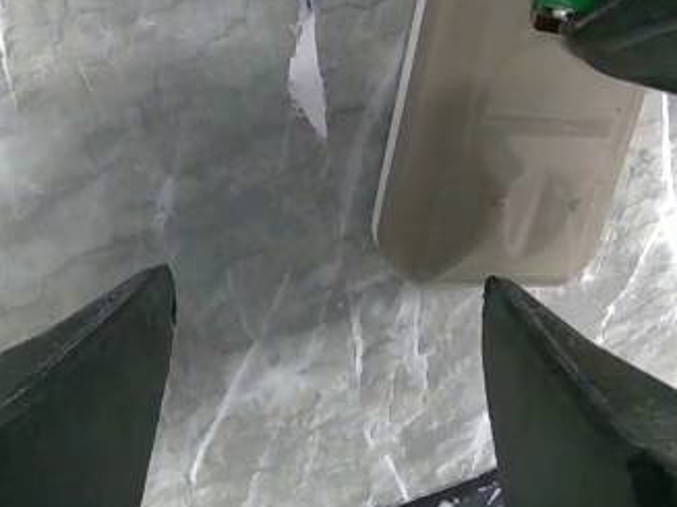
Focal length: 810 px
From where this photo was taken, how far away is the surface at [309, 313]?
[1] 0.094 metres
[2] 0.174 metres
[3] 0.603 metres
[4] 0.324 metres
[2]

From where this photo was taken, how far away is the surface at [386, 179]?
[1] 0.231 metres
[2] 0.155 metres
[2]

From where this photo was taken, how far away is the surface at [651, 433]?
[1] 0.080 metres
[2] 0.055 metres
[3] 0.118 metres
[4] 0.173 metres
[1]

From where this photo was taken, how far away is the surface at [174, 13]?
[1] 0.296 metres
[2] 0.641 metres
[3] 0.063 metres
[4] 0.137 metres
[4]

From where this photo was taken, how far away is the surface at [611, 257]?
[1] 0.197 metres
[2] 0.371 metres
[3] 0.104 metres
[1]

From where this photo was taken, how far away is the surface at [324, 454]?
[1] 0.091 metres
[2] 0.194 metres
[2]

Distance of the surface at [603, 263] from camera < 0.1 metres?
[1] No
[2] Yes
[1]

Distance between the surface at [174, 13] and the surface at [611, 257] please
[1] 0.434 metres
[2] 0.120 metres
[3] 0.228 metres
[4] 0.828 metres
[2]

